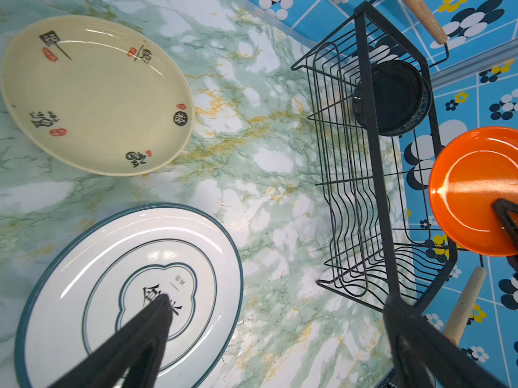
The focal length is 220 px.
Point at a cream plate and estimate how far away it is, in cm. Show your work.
Location: (93, 93)
Endpoints: (61, 161), (132, 29)
Span in the image = √((132 − 61)² + (161 − 29)²) = 150 px
True span ≈ 15.4 cm
Depth = focal length × true span / span in the image = 220 × 15.4 / 150 = 22.6 cm
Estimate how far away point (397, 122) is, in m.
0.493
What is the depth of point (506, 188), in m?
0.281
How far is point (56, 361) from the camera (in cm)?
16.8
